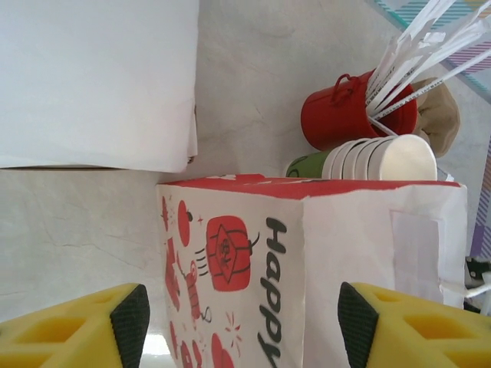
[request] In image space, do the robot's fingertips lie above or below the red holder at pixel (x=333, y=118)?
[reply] below
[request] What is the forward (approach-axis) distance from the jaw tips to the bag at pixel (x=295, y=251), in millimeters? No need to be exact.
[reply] about 24 mm
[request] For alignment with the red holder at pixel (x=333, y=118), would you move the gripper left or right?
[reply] right
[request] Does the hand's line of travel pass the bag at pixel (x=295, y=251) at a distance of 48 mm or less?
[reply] yes
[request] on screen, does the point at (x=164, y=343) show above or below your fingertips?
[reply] below
